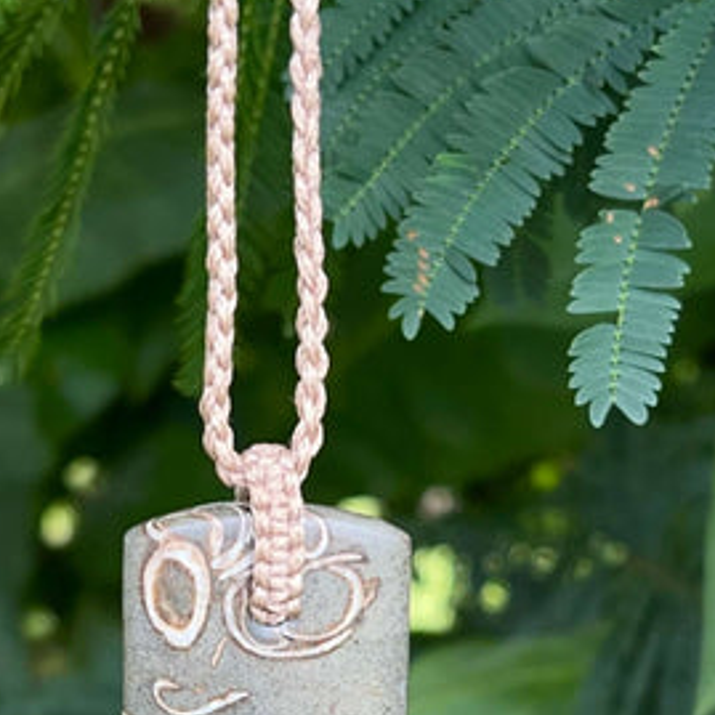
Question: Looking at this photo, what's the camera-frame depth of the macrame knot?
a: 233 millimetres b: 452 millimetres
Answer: a

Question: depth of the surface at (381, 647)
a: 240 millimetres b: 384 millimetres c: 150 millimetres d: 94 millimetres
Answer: a

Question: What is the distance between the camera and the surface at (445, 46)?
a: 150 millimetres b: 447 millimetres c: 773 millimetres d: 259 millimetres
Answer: d

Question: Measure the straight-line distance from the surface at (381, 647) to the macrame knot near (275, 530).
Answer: 14 millimetres.

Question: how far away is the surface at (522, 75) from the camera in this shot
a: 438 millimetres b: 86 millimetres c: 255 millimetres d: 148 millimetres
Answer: c

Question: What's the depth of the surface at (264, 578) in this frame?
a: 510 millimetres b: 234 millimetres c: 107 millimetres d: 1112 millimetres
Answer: b

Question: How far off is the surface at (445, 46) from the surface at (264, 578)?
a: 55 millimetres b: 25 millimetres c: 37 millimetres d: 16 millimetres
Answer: a

